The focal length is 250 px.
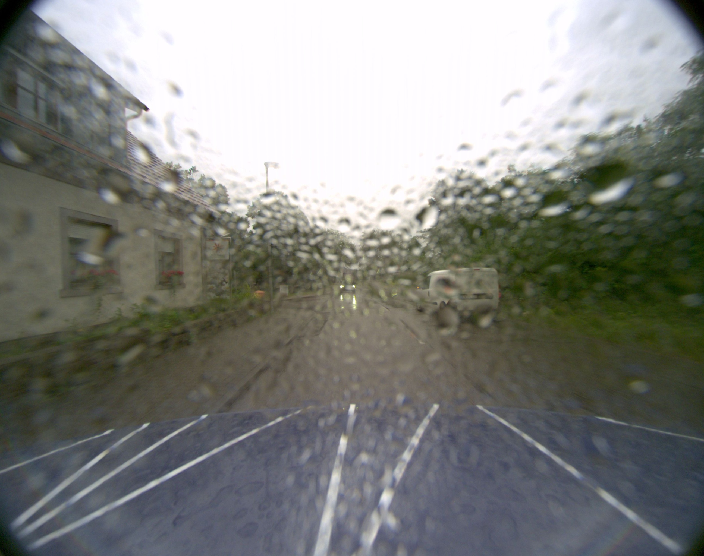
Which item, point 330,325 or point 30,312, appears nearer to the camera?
point 30,312

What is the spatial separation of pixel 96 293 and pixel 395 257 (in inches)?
2111

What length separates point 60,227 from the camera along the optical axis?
16.6ft

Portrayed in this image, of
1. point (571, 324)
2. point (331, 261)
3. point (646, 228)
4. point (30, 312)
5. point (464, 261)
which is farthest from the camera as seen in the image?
point (331, 261)

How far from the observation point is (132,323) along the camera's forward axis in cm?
554

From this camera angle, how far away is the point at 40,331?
4.72 metres

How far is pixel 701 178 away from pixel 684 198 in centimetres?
212

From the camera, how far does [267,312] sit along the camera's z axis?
10311 mm

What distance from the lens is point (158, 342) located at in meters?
4.76

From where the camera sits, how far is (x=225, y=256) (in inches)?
355

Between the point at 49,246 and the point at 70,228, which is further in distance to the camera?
the point at 70,228

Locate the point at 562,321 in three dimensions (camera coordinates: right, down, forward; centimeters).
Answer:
(584, 113, 690)

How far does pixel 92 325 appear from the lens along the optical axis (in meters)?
5.66

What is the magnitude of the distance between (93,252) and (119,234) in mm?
707

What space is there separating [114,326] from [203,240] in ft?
15.5

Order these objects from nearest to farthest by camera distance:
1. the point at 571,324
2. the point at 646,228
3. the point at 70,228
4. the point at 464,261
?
1. the point at 70,228
2. the point at 571,324
3. the point at 646,228
4. the point at 464,261

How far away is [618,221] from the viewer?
6.44 meters

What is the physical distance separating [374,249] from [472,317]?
50688mm

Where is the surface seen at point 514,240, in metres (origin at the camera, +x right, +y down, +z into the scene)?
(7.28, -1.84, 11.19)

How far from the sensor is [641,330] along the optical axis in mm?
5062

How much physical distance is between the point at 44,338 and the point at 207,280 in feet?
14.6

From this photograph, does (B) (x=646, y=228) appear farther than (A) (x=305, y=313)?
No

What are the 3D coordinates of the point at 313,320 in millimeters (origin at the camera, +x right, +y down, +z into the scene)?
(-1609, 1602, 10015)
